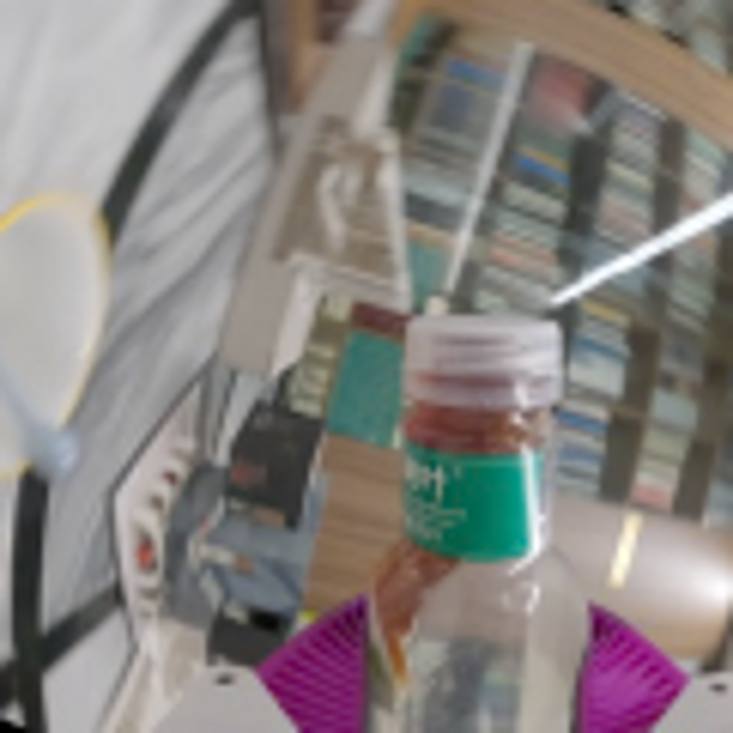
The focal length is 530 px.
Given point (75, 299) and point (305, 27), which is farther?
point (305, 27)

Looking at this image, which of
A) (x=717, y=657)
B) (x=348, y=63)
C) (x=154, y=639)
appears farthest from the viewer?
(x=717, y=657)

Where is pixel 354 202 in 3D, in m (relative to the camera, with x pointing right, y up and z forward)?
(-0.025, 0.246, 0.776)

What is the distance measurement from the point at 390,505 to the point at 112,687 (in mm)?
1722

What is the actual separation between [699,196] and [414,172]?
161.4 cm

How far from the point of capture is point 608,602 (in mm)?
2149

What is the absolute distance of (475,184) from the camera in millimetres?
2346

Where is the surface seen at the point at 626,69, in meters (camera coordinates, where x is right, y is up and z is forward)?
(1.431, 1.800, 2.493)

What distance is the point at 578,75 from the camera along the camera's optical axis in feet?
8.07

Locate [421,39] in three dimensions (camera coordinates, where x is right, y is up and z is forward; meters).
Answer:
(0.202, 1.745, 2.427)

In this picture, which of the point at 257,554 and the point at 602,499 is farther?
the point at 602,499

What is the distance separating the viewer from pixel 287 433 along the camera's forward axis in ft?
1.99

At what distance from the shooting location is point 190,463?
65.9cm

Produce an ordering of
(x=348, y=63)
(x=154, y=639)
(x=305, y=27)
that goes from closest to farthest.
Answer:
(x=305, y=27) → (x=154, y=639) → (x=348, y=63)

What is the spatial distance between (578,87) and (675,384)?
5.568ft

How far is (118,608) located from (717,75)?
156.37 inches

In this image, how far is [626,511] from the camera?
7.226ft

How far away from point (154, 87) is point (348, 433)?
193.7 cm

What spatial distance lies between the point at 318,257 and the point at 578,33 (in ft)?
9.26

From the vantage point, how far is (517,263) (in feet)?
7.58

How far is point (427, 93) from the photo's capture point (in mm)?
2390

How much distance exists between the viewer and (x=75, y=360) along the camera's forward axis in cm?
19.6

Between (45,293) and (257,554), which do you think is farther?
(257,554)
